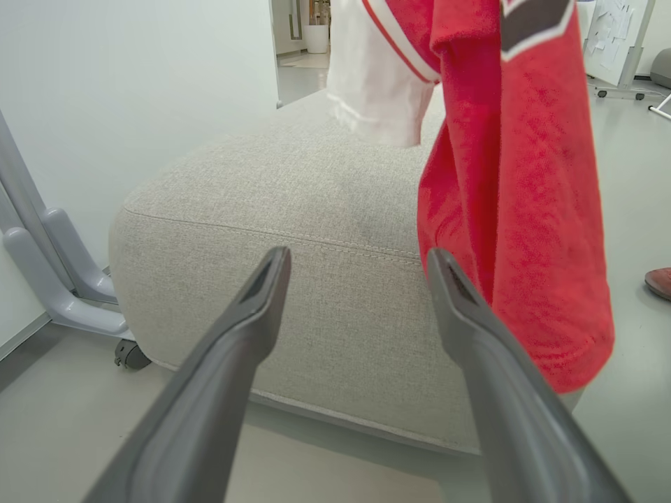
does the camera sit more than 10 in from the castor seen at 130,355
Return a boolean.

True

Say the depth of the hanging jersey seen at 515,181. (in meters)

~0.147 m

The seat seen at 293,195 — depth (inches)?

~13.9 in

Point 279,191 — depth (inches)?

~14.2 in

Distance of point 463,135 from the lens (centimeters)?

~16.8 cm

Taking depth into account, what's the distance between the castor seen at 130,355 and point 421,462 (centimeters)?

~48.7 cm

